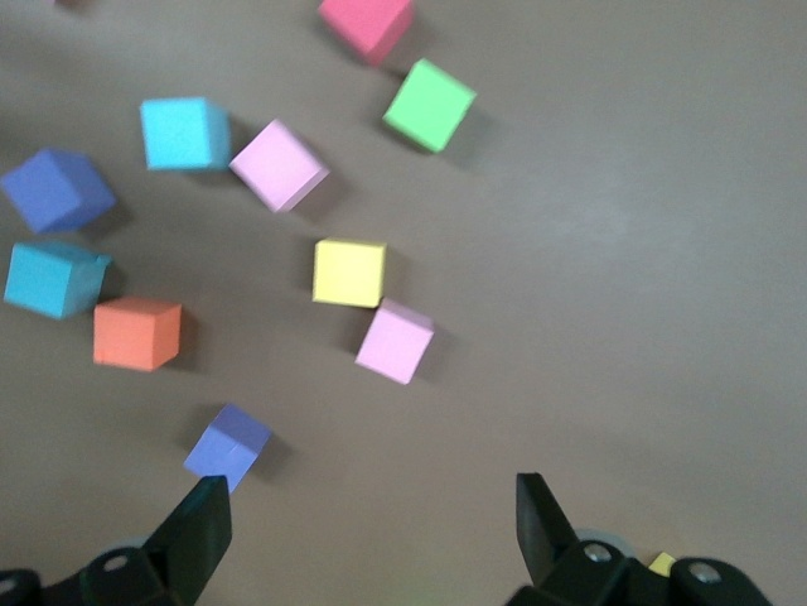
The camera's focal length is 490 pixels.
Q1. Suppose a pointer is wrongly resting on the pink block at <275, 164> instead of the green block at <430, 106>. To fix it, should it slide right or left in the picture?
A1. Right

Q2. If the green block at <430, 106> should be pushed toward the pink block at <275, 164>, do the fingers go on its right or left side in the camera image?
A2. Right

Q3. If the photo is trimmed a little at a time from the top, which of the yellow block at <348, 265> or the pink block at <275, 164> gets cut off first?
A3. The pink block

